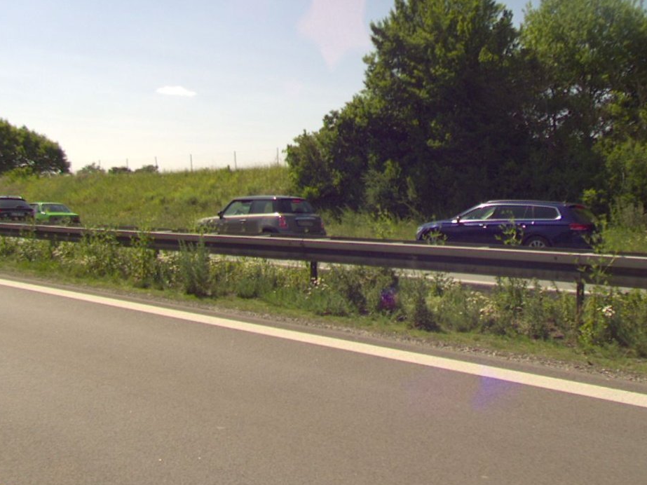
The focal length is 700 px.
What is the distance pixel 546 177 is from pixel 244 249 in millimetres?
23769

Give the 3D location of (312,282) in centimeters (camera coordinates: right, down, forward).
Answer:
(-16, 56, 1026)

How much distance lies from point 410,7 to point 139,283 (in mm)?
9816

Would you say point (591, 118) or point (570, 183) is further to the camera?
point (591, 118)

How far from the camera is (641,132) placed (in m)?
31.0

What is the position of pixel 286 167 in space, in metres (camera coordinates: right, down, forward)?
(-2.58, -5.02, 47.71)

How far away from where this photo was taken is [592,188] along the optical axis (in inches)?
1183

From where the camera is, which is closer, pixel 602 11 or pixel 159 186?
pixel 602 11

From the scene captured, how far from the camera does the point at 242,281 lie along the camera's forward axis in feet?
36.6

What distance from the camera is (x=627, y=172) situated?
96.5 feet

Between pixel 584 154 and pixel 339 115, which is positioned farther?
pixel 339 115

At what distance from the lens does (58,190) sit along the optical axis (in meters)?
63.6

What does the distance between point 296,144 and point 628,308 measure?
3659cm

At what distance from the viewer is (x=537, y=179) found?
31.5 meters

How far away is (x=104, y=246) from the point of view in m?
13.1

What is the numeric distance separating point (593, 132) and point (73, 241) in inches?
1028

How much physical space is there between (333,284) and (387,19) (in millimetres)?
8291

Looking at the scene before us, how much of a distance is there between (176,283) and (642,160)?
78.8 ft

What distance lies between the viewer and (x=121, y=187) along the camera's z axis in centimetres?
5820

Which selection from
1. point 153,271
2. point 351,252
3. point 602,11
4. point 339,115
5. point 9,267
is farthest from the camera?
point 339,115

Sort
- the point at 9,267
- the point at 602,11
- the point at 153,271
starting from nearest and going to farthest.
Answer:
1. the point at 602,11
2. the point at 153,271
3. the point at 9,267

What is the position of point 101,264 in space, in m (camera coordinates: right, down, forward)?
(-4.02, 0.38, 12.84)

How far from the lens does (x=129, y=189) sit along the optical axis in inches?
2250
